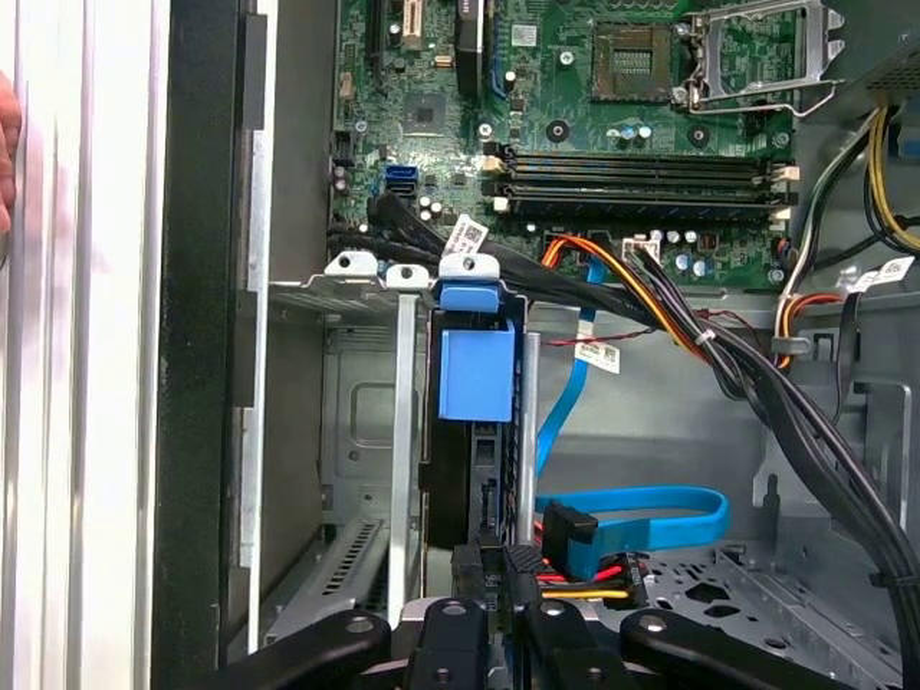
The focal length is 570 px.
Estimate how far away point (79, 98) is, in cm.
33.1
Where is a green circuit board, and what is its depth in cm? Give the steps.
Location: (532, 32)
Edge pixels: (335, 109), (793, 152)
Size in the image = sqrt((793 - 335)^2 + (152 - 109)^2) = 460 px
Actual size: about 24.6 cm
Distance from the camera = focal length * actual size / size in the image = 570 * 24.6 / 460 = 30.5 cm
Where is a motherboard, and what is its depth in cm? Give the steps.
Location: (535, 118)
Edge pixels: (336, 123), (792, 149)
Size in the image = sqrt((792 - 336)^2 + (149 - 123)^2) = 457 px
Actual size: about 24.4 cm
Distance from the camera = focal length * actual size / size in the image = 570 * 24.4 / 457 = 30.4 cm
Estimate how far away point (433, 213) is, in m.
0.300
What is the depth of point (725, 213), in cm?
28.6
